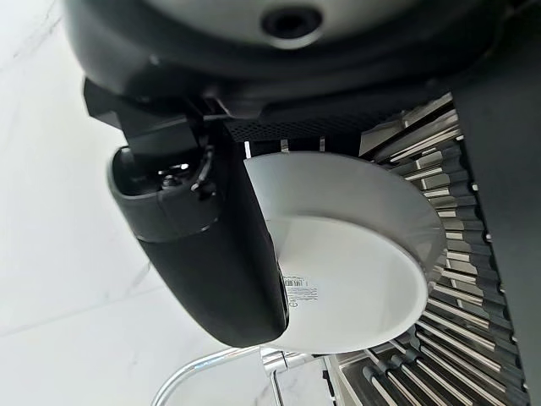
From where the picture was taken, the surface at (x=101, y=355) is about 490 mm away.
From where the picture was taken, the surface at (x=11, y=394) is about 479 mm away.
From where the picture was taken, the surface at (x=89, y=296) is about 489 mm away.
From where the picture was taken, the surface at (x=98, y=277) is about 490 mm away.
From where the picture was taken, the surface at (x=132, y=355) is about 492 mm away.
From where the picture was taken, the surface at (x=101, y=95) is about 53 mm away.
